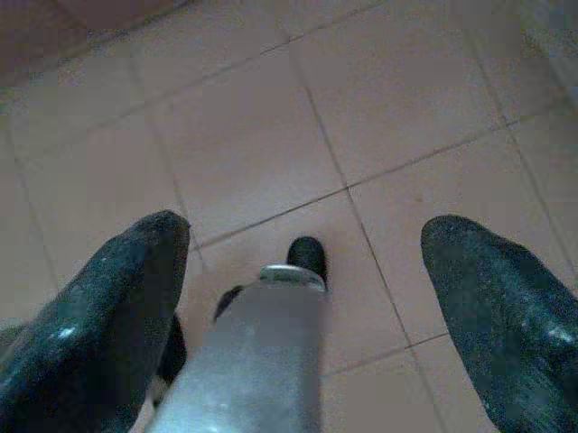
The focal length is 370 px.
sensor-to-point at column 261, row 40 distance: 66.6 cm
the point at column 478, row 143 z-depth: 62.5 cm
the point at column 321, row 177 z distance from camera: 64.8 cm
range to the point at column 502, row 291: 6.4 cm
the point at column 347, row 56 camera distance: 65.1 cm
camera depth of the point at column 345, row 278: 64.0 cm
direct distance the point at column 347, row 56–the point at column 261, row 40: 16.2 cm
